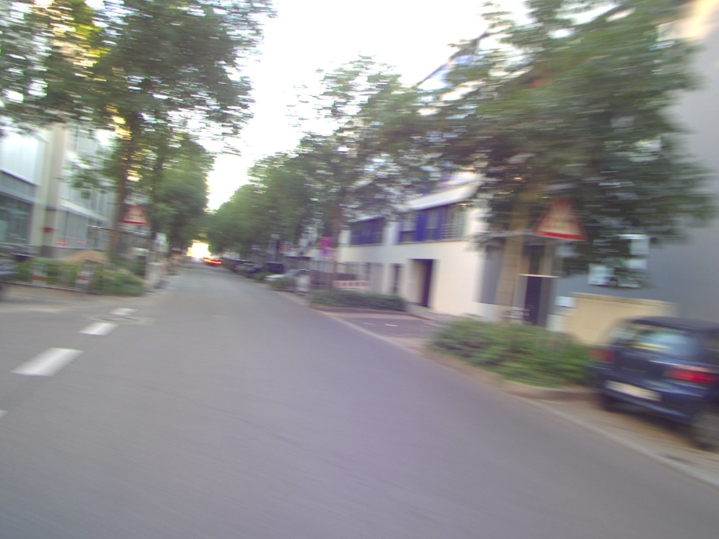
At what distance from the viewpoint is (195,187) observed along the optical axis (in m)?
39.4

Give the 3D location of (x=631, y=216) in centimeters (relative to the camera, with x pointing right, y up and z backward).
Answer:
(564, 106, -914)

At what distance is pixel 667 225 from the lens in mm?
8513

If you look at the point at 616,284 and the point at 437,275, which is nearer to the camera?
the point at 616,284

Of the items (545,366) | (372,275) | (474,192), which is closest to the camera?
(545,366)

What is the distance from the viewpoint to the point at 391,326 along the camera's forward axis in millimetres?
15254

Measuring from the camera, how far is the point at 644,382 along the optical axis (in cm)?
574

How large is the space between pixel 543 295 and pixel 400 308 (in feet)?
20.5

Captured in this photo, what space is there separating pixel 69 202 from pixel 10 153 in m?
10.7

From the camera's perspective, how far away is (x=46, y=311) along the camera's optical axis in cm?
1024

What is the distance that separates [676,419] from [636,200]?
4.26 m

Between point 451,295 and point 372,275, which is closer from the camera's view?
point 451,295

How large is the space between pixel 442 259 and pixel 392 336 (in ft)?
32.2

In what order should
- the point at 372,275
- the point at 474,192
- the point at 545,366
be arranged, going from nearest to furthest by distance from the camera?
1. the point at 545,366
2. the point at 474,192
3. the point at 372,275

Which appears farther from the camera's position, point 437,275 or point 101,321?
point 437,275

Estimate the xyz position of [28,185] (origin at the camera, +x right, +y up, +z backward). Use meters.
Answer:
(-17.83, 4.34, -24.35)

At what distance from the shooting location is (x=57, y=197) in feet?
96.2

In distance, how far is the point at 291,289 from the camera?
29.7 metres

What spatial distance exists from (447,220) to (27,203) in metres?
22.3

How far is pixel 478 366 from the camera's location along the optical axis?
830 centimetres

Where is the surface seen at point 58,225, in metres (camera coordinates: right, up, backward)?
(-19.69, 2.79, -29.43)

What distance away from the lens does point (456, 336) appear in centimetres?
897

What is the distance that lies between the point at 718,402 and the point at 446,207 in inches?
708
